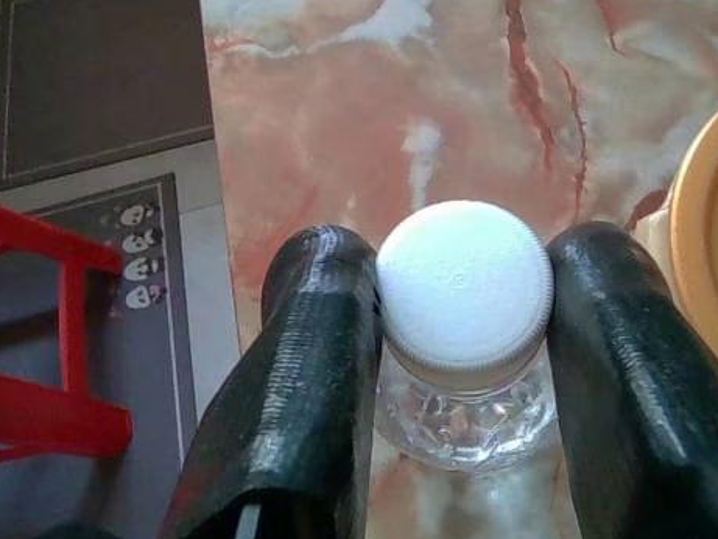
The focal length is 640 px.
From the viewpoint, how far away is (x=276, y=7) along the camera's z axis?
29.4 cm

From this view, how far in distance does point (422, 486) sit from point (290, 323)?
6.06 inches

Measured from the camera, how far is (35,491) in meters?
0.993

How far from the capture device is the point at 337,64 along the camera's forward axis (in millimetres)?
275

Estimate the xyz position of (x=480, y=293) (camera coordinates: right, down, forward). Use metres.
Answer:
(0.018, 0.003, 0.092)

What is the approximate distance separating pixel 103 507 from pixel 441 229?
101.4cm

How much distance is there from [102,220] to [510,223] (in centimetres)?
113.2

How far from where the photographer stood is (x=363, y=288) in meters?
0.087

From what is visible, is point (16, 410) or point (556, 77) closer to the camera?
point (556, 77)

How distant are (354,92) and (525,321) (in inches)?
7.80

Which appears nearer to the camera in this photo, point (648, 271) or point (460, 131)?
point (648, 271)

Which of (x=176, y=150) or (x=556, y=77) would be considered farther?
(x=176, y=150)

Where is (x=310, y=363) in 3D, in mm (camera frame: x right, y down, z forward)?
(-5, 10, 66)

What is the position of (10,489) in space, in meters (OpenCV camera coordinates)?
(-0.511, 0.323, 1.001)

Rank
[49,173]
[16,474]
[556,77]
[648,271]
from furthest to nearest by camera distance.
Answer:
[49,173] → [16,474] → [556,77] → [648,271]

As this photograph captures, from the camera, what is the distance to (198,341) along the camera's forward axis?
1.023m

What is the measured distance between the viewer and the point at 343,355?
7.0 centimetres

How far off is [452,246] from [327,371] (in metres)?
0.037

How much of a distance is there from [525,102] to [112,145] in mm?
1072

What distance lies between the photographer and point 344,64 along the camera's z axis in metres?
0.274

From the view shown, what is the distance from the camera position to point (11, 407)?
81.3 centimetres

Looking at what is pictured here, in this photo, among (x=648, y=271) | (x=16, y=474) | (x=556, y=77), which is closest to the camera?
(x=648, y=271)

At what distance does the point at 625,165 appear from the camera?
0.759 ft
